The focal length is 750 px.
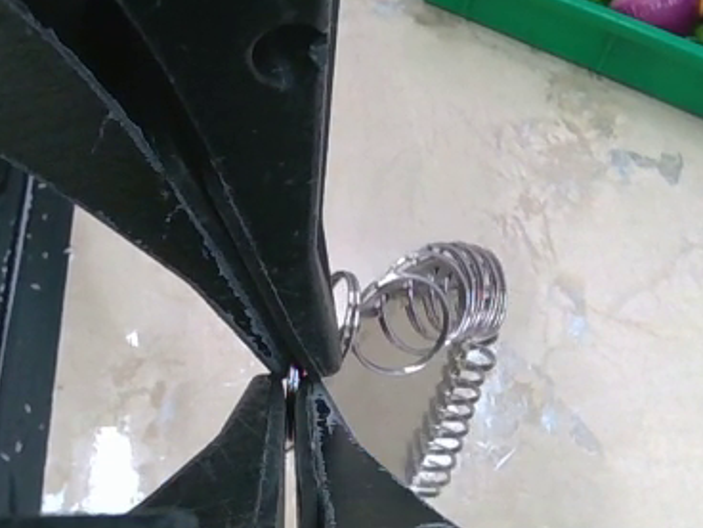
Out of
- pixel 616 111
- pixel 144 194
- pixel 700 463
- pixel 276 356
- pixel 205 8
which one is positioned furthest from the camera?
pixel 616 111

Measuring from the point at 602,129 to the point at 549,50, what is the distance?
0.09 meters

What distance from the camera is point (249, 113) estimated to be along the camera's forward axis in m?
0.09

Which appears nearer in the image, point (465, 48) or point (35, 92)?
point (35, 92)

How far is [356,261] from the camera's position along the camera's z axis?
1.752 ft

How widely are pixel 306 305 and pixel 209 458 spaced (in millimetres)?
33

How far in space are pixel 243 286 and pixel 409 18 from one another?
614 millimetres

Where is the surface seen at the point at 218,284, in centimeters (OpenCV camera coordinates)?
(-2.0, 0.3, 11.4)

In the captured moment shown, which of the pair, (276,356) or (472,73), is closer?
(276,356)

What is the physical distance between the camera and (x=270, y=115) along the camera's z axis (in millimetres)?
88

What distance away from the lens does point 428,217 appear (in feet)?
1.84

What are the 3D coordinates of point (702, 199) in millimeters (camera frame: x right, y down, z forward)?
(263, -48, 586)

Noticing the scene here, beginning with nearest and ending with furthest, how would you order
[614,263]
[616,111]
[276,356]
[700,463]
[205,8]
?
[205,8] < [276,356] < [700,463] < [614,263] < [616,111]

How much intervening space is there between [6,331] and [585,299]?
39.4cm

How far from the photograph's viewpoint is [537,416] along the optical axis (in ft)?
1.56

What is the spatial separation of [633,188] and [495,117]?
0.392 ft

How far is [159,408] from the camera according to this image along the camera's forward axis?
0.46 m

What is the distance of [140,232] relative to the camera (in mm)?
102

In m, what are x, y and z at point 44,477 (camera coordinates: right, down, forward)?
(-0.184, 0.127, 0.431)

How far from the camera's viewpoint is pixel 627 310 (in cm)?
52.6

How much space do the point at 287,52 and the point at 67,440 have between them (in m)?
0.42

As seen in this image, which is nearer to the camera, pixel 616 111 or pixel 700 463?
pixel 700 463

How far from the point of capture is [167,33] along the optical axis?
0.237 feet
